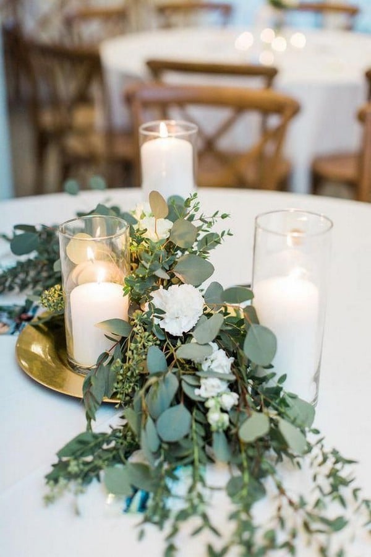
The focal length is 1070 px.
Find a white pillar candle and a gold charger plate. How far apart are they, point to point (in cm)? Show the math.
White pillar candle: pixel (292, 329), depth ≈ 110.8 cm
Gold charger plate: pixel (49, 358), depth ≈ 123.1 cm
Offset in the image plane ≈ 27.1 cm
Depth offset = 123.1 − 110.8 = 12.3 cm
Straight-line distance = √(offset in the image plane² + depth offset²) = √(27.1² + 12.3²) = 29.8 cm
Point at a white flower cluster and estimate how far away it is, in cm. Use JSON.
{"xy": [217, 389], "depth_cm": 104.8}
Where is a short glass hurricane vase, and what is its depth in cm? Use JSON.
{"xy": [293, 293], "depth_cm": 110.7}
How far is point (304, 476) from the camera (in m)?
1.053
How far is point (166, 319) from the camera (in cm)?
111.4
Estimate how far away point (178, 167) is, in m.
1.538
